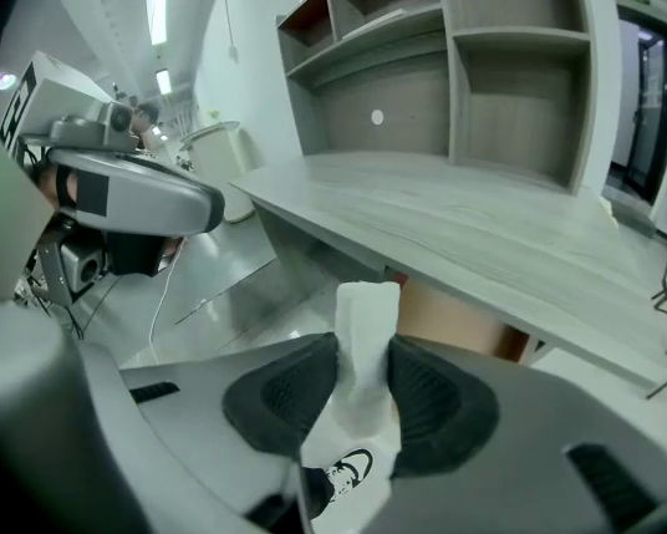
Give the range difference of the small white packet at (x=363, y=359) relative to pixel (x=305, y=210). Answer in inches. -6.2in
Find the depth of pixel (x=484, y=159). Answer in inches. 12.6in
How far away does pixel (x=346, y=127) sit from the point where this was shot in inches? 23.9in
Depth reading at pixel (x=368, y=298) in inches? 4.2in
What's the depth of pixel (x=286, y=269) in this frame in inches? 36.5in
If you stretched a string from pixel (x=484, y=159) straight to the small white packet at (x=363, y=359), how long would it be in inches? 20.0in
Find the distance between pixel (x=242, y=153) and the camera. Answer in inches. 63.9in
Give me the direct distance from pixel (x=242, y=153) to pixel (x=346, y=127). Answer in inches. 60.0in
